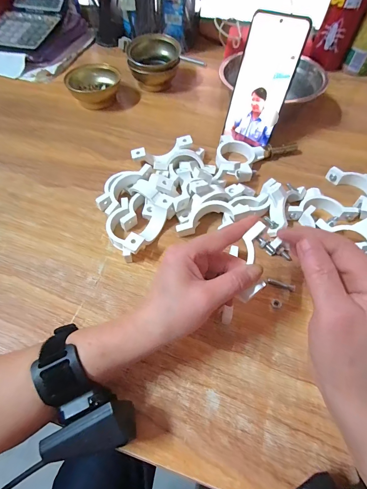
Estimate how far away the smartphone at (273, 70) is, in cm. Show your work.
Edge pixels: (286, 13), (246, 143)
True size parallel to the image plane ≈ 19.1 cm
Size in the image = √((286 - 246)² + (143 - 13)²) = 136 px
Focal length ≈ 270 px
Depth = focal length × true size / size in the image = 270 × 19.1 / 136 = 37.9 cm
